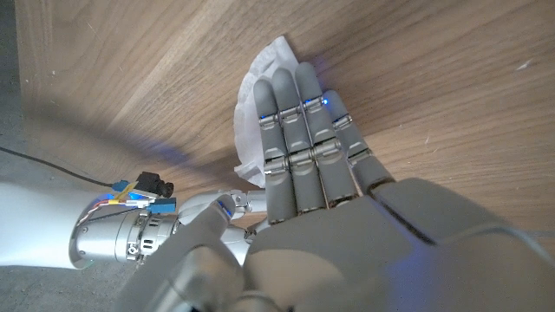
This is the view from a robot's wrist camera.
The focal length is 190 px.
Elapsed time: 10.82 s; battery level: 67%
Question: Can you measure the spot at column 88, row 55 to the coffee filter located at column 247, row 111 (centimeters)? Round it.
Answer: About 16cm.

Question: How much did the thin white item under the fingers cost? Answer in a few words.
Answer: Can't tell from the photo.

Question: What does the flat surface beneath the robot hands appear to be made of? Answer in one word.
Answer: Wood

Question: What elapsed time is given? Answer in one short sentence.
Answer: The elapsed time is 10.82 s.

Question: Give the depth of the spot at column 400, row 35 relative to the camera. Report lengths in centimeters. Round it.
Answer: Its depth is about 11cm.

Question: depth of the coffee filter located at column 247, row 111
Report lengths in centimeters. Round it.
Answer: Its depth is about 16cm.

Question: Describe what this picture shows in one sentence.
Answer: A grey robotic hand reaches over a thin white item with a ruffled edge on a brown wood-grain surface, with another robotic hand and some exposed wiring at the left.

